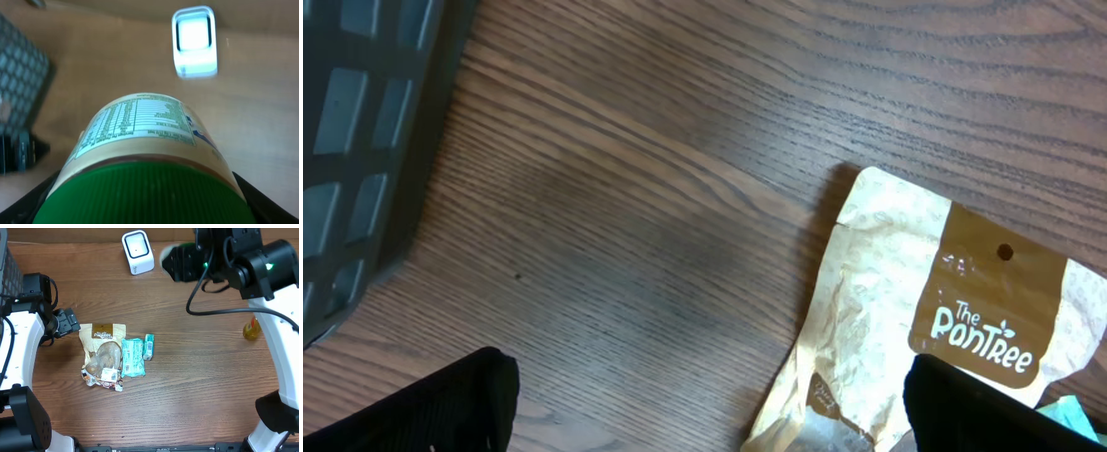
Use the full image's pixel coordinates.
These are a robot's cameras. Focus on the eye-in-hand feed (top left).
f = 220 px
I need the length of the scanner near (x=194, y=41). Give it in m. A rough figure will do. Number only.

0.15

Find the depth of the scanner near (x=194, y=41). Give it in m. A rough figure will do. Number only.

0.44

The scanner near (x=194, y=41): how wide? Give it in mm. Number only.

88

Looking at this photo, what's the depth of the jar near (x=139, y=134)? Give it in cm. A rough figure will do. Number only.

7

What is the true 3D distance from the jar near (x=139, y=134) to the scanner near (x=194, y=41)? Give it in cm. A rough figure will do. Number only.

41

